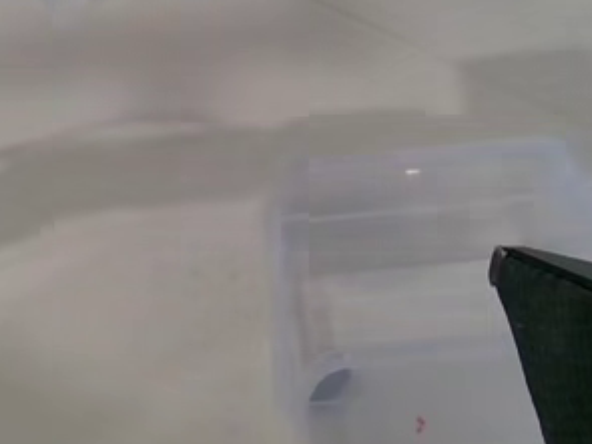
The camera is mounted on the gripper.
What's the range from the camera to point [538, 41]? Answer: Roughly 457 millimeters from the viewpoint.
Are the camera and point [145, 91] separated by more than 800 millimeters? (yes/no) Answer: no
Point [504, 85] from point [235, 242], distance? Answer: Close to 177 millimeters.
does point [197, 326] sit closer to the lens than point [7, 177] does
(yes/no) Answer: yes
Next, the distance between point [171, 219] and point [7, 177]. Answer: I get 100 millimeters.
